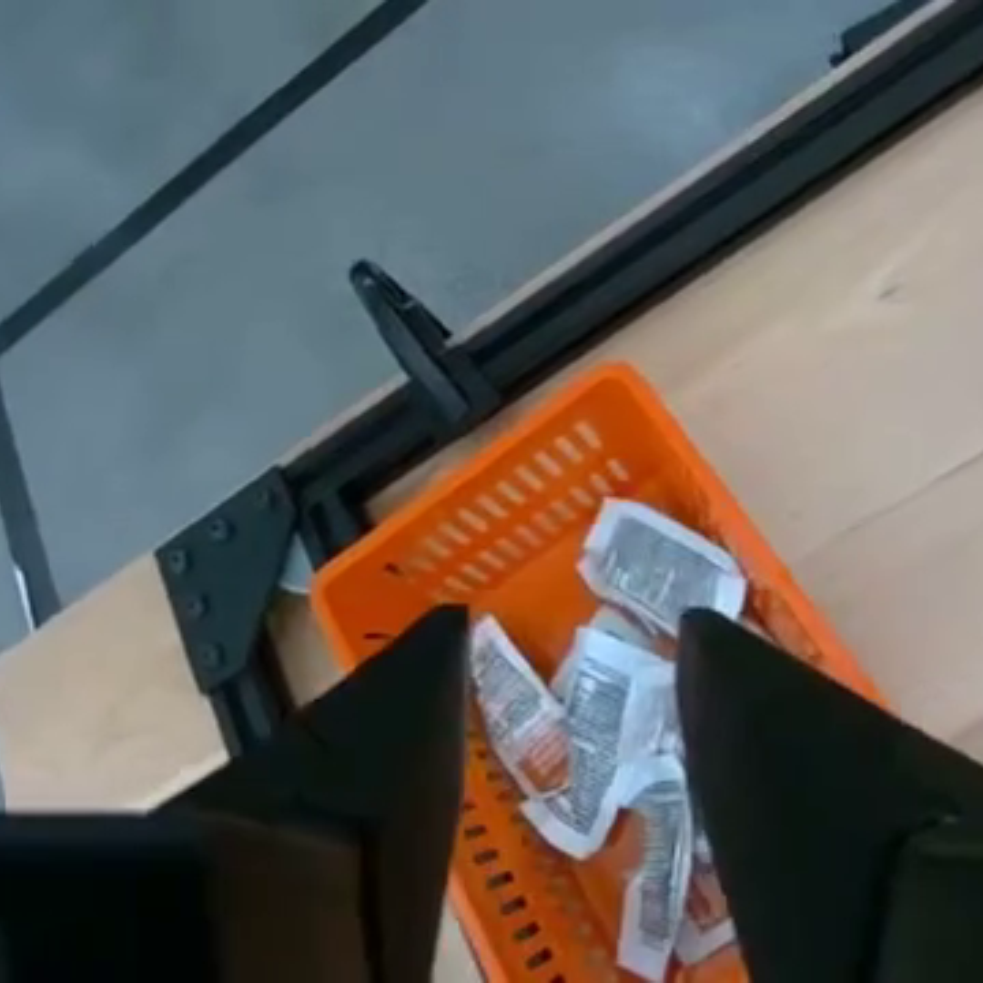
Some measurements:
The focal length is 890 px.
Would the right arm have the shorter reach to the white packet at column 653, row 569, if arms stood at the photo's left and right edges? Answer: yes
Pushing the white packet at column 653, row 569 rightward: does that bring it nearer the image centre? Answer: no
